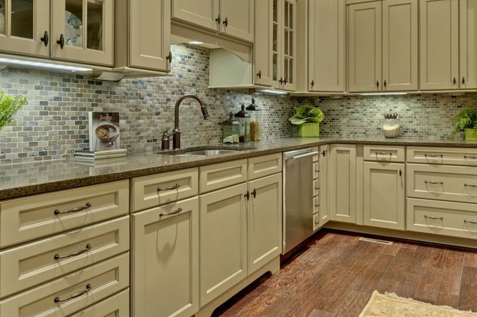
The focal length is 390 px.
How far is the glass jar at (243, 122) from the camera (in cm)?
341.4
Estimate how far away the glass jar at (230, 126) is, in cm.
327.7
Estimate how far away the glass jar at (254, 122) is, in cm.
363.7
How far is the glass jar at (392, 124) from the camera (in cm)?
398.0
